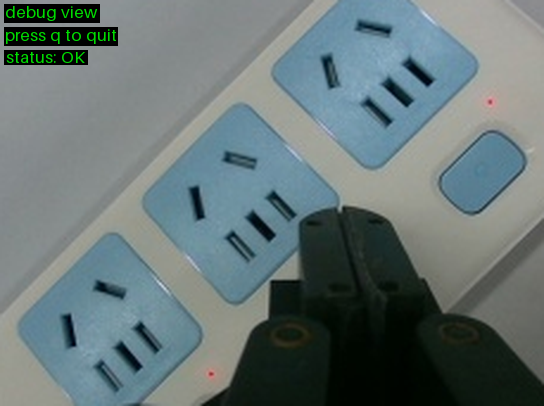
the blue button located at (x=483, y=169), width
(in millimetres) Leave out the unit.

11

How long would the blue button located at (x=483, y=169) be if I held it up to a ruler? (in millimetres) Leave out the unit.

18

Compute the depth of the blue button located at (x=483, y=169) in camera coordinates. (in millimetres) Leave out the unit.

110

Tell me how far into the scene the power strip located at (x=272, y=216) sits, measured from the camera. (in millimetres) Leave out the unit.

115

